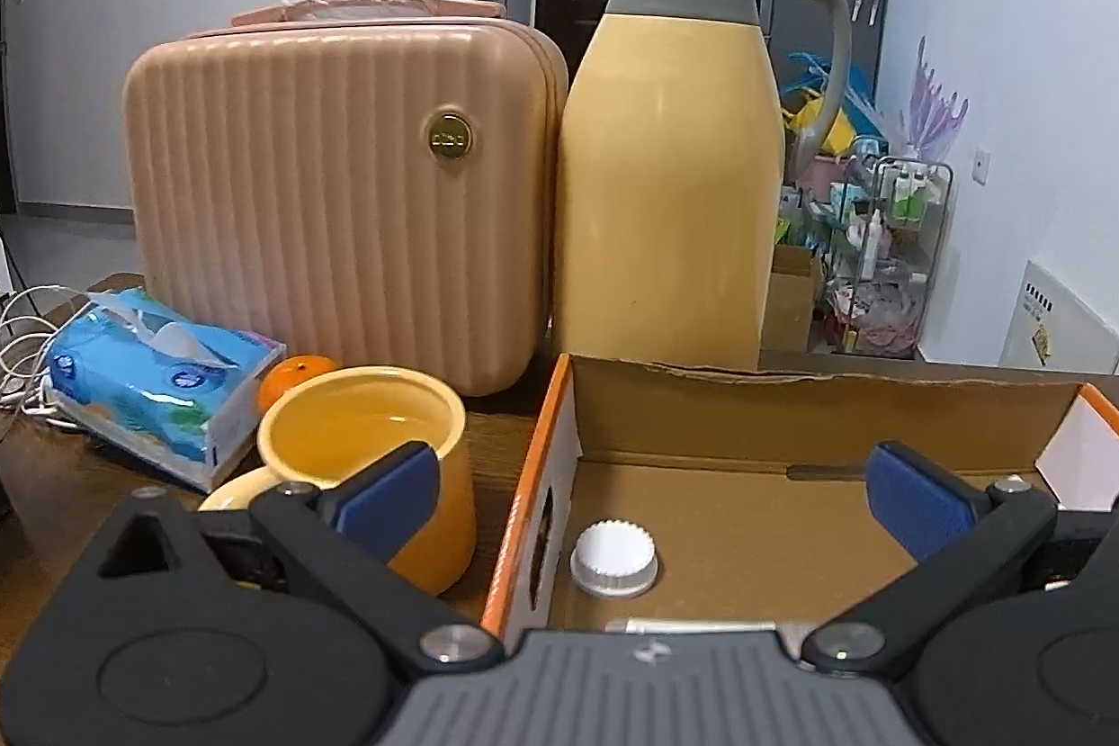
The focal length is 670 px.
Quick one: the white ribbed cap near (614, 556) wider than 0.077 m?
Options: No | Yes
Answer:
No
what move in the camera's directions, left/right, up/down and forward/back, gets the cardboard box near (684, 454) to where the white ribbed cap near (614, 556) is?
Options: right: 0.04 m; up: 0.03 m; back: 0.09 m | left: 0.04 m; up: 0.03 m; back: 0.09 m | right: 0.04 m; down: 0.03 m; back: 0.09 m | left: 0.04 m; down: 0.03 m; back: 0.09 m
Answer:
left: 0.04 m; down: 0.03 m; back: 0.09 m
